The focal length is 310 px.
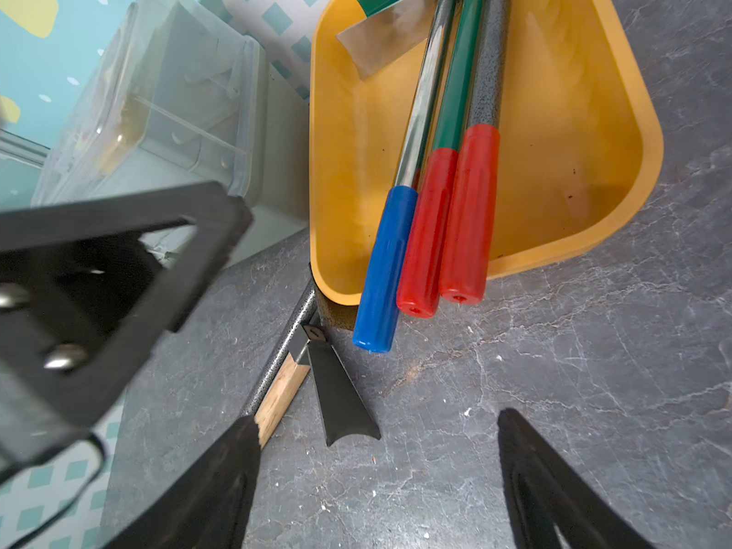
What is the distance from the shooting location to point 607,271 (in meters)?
0.21

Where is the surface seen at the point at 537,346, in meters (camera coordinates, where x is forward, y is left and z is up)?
(0.225, -0.127, -0.049)

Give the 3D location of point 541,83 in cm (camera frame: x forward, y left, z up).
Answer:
(25.7, -15.2, 15.5)

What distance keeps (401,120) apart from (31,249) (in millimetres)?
329

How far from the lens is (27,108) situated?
0.55 metres

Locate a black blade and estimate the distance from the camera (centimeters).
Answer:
(341,403), 28.4 centimeters

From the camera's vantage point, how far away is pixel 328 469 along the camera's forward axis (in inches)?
12.40

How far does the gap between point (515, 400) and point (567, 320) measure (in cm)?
6.6

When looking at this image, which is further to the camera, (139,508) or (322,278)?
(139,508)

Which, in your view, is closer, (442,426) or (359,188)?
(442,426)

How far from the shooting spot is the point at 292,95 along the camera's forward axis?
0.41m

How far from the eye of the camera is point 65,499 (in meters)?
0.62

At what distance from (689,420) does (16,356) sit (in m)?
0.30

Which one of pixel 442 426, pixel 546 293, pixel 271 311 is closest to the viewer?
pixel 546 293

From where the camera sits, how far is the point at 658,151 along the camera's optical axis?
147 mm

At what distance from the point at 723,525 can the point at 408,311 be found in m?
0.19

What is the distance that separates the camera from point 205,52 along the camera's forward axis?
320 mm

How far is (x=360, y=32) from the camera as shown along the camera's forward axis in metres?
0.35
